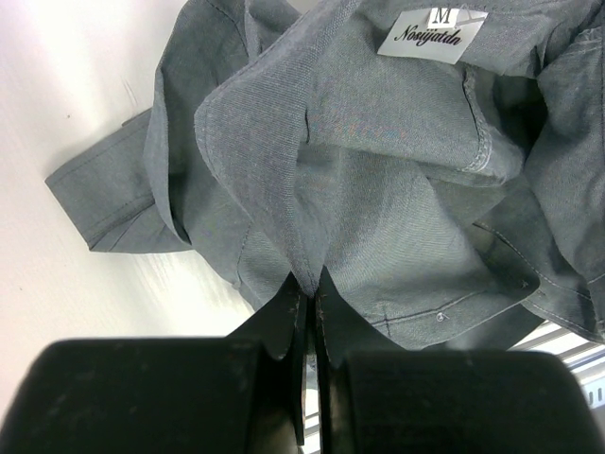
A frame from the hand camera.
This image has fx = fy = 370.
| farther from lens, the shirt seen at column 378, row 189 or the size label seen at column 430, row 32 | the shirt |
| dist the shirt seen at column 378, row 189 to the size label seen at column 430, row 32 | 0.069 meters |
| the surface at column 269, row 63 depth estimate | 0.105 meters |
| the surface at column 157, row 304 camera range | 0.287 meters |
| larger camera distance the surface at column 150, row 322 or the surface at column 122, row 155 | the surface at column 150, row 322 |
| z offset the surface at column 407, row 189 from the surface at column 117, row 423 | 0.145 meters |
| the surface at column 306, row 271 distance to camera | 0.111 meters |
| d(the surface at column 306, row 271, the surface at column 150, row 322) | 0.226 meters |
